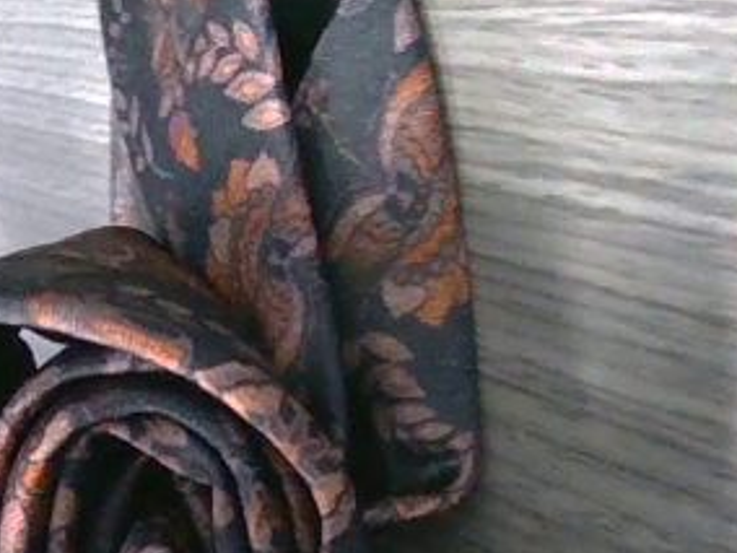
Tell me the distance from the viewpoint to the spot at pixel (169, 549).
110 millimetres
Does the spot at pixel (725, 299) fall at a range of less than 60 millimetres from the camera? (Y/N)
N
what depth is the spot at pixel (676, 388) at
107 millimetres
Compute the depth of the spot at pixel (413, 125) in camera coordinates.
123 millimetres
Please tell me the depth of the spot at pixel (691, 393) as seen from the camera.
106 millimetres
